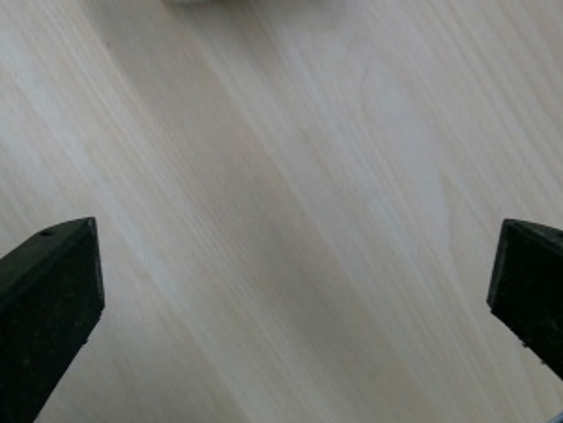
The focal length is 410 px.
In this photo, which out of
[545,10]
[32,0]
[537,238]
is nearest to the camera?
[537,238]

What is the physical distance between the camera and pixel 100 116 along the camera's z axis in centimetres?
18.5

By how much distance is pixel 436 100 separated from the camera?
208 millimetres

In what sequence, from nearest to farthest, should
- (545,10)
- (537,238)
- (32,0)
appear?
(537,238) → (32,0) → (545,10)

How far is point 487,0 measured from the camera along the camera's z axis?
0.683 feet

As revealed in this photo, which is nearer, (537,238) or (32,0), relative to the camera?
(537,238)

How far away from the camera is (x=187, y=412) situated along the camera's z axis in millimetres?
199

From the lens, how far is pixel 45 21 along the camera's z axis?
17.8 cm

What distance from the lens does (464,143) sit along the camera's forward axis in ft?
0.695

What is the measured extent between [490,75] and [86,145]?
0.203 m

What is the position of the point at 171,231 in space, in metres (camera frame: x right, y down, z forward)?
(-0.053, 0.009, 0.193)

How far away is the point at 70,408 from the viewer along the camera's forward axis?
0.625 feet

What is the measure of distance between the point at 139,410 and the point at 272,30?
195 millimetres

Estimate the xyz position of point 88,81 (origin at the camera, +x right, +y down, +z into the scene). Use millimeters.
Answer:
(-90, -61, 183)

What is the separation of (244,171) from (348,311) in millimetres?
88

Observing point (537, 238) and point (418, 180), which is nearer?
point (537, 238)

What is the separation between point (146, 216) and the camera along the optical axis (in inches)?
7.51

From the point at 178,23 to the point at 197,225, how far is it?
96 millimetres

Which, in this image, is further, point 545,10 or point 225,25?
point 545,10

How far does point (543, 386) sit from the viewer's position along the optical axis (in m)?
0.228

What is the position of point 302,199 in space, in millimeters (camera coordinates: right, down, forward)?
(10, -6, 202)

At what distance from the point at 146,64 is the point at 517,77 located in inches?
7.31
